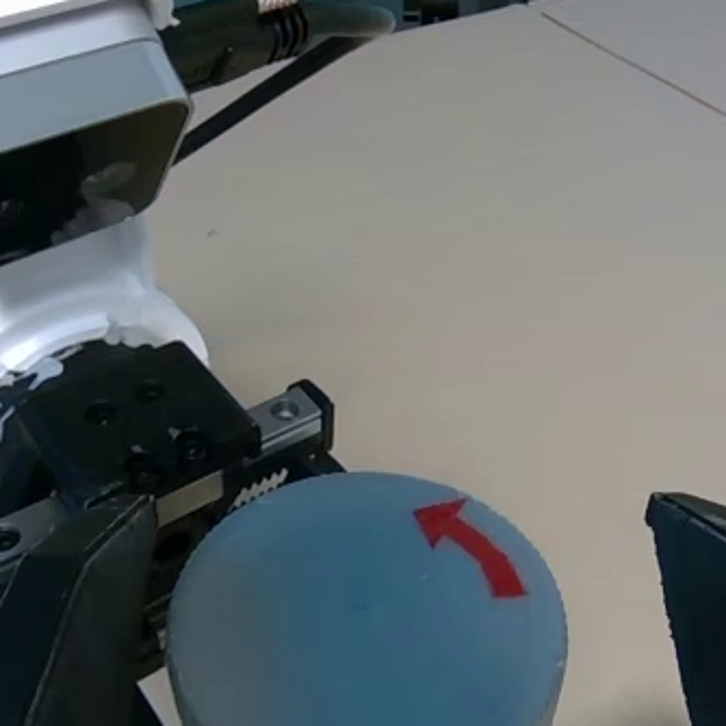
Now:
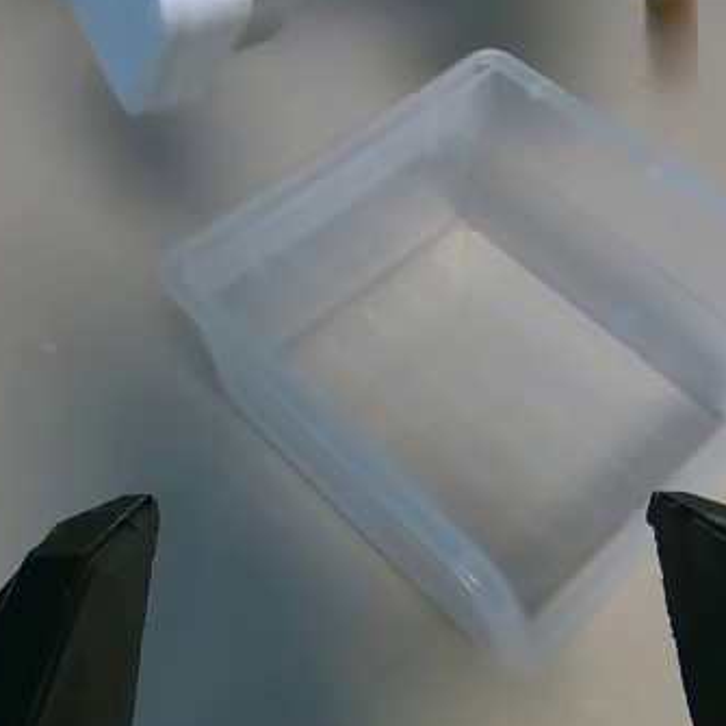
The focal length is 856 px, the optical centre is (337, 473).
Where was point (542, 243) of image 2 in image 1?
out of view
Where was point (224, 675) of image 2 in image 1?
out of view
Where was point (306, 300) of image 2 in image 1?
out of view
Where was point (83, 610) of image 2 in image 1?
on the gripper
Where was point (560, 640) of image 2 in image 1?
out of view
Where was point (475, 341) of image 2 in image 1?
out of view
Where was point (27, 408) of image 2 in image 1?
out of view
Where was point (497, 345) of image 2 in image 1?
out of view
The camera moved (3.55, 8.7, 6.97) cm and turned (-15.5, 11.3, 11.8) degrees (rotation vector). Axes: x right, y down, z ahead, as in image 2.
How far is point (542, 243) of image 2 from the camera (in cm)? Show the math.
Match in image 1: out of view, so can't triangulate
Depth by eye ≈ 23.3 cm
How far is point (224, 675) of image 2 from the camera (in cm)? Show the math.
Match in image 1: out of view, so can't triangulate
Depth by eye ≈ 18.8 cm
